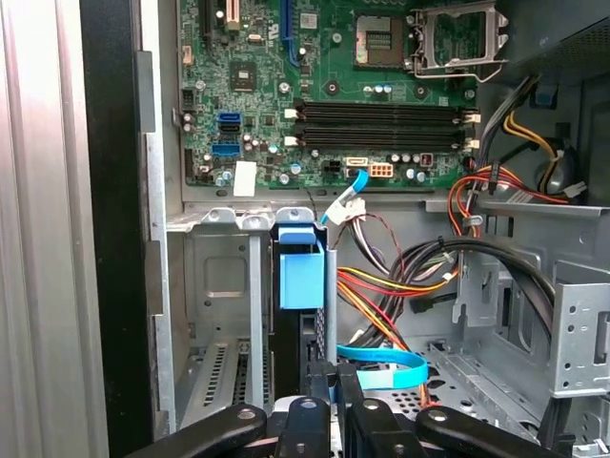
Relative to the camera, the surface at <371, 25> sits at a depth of 30.4 centimeters.
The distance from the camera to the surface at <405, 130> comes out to 31.2 centimeters.
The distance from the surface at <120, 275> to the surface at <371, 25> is 27.3 centimeters.
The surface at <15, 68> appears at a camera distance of 29.4 centimeters.
